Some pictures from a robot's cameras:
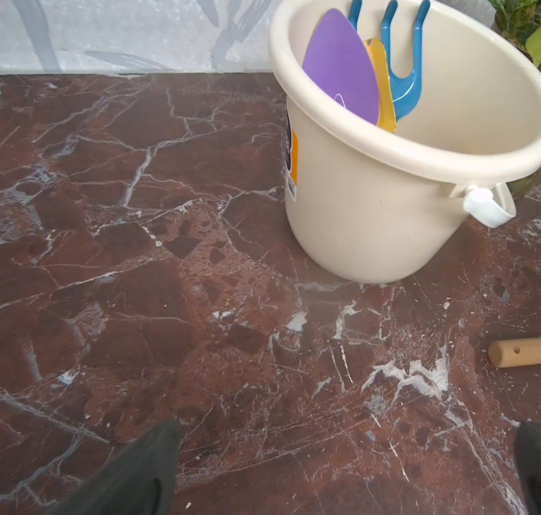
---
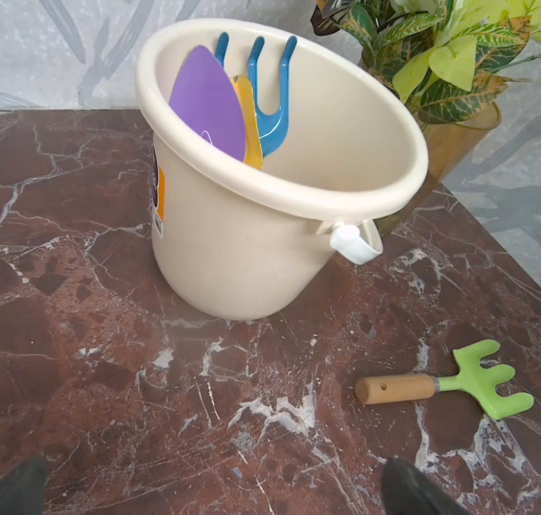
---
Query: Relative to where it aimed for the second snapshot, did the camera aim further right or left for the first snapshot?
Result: Left
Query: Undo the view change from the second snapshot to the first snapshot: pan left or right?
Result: Right
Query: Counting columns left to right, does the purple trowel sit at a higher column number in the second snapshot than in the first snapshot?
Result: No
